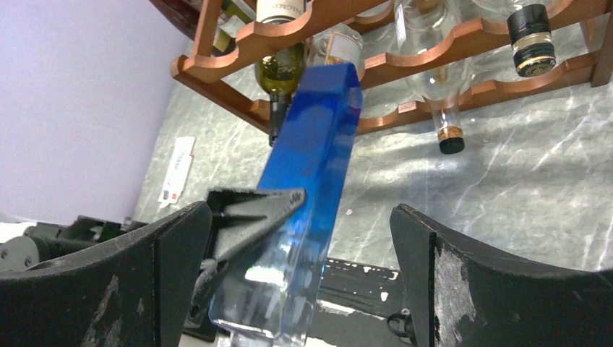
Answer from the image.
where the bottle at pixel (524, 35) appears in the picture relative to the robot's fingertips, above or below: above
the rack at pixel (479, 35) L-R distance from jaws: 16.7 centimeters right
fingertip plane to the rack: 21.4 centimeters
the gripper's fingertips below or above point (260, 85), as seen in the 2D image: below
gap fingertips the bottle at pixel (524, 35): 26.1 centimeters
